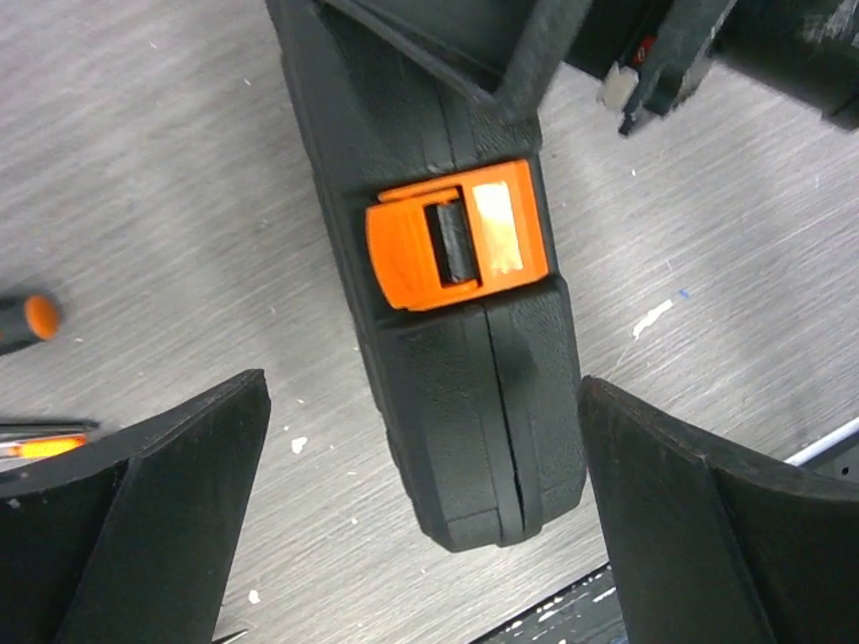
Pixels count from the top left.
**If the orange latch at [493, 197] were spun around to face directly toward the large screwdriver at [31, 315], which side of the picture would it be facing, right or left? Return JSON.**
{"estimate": "left"}

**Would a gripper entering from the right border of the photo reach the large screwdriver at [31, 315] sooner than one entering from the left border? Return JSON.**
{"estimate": "no"}

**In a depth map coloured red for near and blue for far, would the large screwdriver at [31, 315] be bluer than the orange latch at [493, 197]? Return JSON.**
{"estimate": "yes"}

